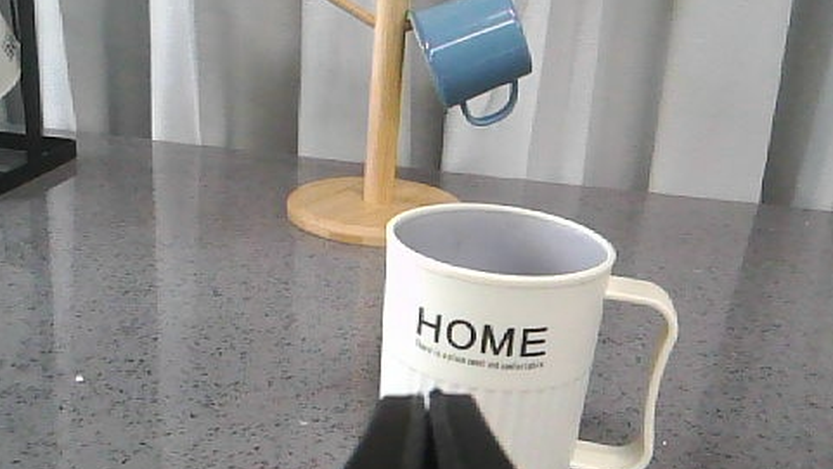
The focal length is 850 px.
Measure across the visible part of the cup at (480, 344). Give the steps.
Real size ≈ 10.3 cm
Endpoints: (382, 324), (661, 382)
Size in pixels = √((661 - 382)² + (382 - 324)²) = 285 px
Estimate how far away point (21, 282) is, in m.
0.466
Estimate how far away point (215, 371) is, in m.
0.396
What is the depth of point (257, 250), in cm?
54.4
